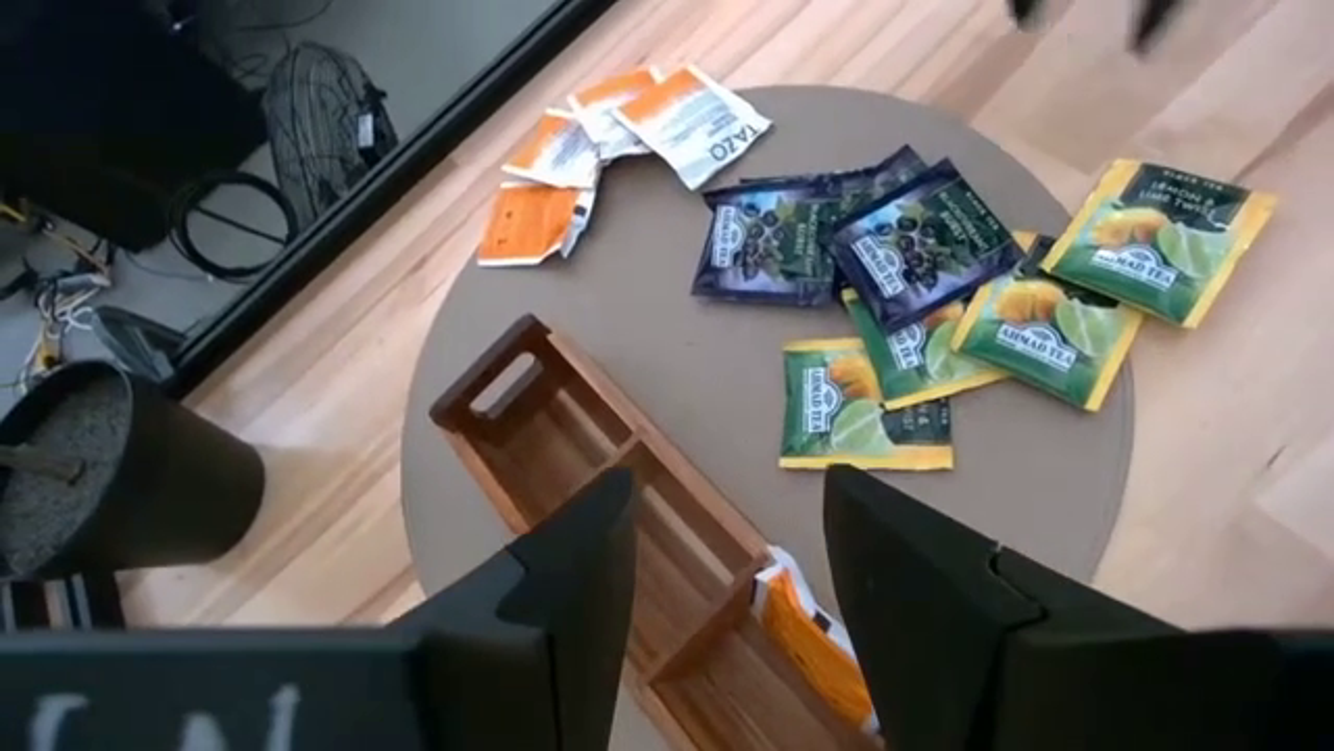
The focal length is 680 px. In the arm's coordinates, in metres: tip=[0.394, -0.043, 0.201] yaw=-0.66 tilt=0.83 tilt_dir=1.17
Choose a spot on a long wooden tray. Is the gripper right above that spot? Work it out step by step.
Long wooden tray: at (672, 547)
Where the gripper would land: (816, 606)
Error right in the image ≈ -0.069 m
Error up in the image ≈ 0.037 m
Image right, in the arm's axes = (cos(yaw), sin(yaw)) = (cos(-0.66), sin(-0.66)) = (0.790, -0.613)
Image up, in the arm's axes = (-sin(yaw), cos(yaw)) = (0.613, 0.790)
Move = error right × image right + error up × image up = -0.069 × (0.790, -0.613) + 0.037 × (0.613, 0.790) = (-0.032, 0.072) m
Target = tip + move = (0.394, -0.043) + (-0.032, 0.072) = (0.362, 0.029) m
Length of the move = √((-0.032)² + 0.072²) = 0.079 m
Lined up (within 0.02 m)? 0.079 ≥ 0.02, so no
